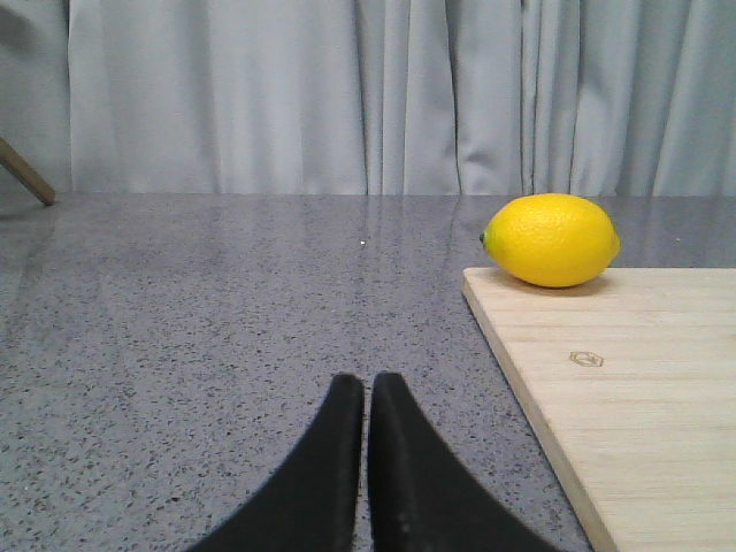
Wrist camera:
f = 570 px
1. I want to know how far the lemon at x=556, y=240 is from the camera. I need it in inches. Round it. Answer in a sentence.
Looking through the camera, the lemon at x=556, y=240 is about 14 in away.
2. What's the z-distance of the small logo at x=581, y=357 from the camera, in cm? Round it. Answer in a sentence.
The small logo at x=581, y=357 is at a depth of 31 cm.
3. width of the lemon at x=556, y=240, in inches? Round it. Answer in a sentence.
To fit around the lemon at x=556, y=240, the fingers should spread 3 in.
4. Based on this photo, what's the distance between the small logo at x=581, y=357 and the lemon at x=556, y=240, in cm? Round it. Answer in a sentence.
The straight-line distance between the small logo at x=581, y=357 and the lemon at x=556, y=240 is 9 cm.
